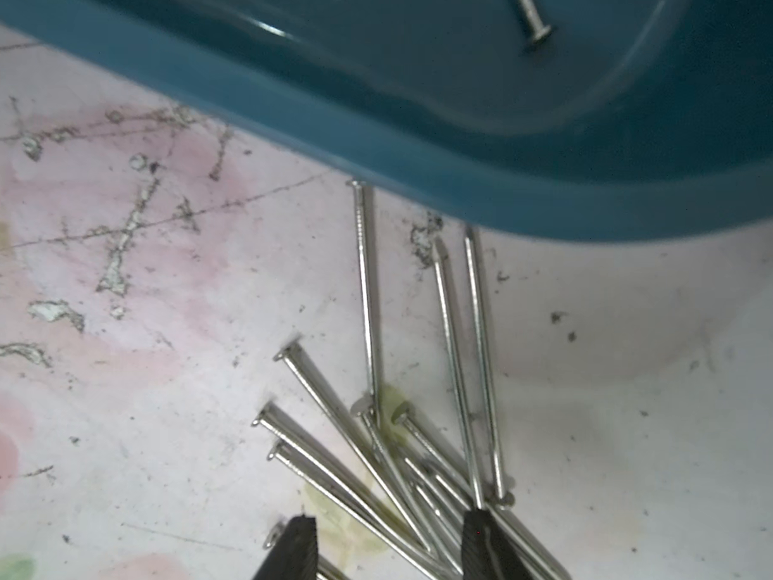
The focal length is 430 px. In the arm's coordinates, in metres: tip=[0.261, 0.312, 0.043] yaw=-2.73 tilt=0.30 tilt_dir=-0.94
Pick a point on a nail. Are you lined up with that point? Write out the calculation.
Nail: pixel (439, 248)
Spot straight below the gripper: (395, 462)
Error right in the image ≈ 0.011 m
Error up in the image ≈ 0.058 m
Image right, in the arm's axes = (cos(yaw), sin(yaw)) = (cos(-2.73), sin(-2.73)) = (-0.916, -0.400)
Image up, in the arm's axes = (-sin(yaw), cos(yaw)) = (0.400, -0.916)
Move = error right × image right + error up × image up = 0.011 × (-0.916, -0.400) + 0.058 × (0.400, -0.916) = (0.013, -0.058) m
Target = tip + move = (0.261, 0.312) + (0.013, -0.058) = (0.274, 0.254) m
Distance to move = √(0.013² + (-0.058)²) = 0.059 m
Lined up (within 0.02 m)? 0.059 ≥ 0.02, so no
